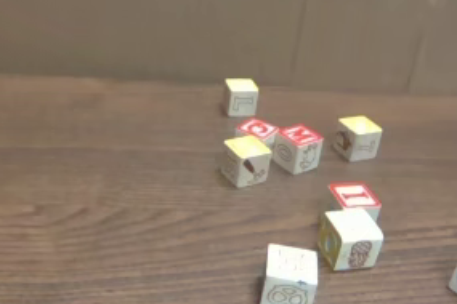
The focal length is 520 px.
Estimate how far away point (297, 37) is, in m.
0.603
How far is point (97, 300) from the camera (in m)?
0.318
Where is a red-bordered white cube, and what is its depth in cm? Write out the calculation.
Position in the image: (299, 140)
Opposite edges: (294, 173), (300, 126)
Size in pixels = √((300 - 294)² + (173 - 126)²) = 47 px
Physical size ≈ 4.3 cm
Distance from the camera = focal length × physical size / size in pixels = 520 × 4.3 / 47 = 47.6 cm
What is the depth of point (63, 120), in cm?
51.7
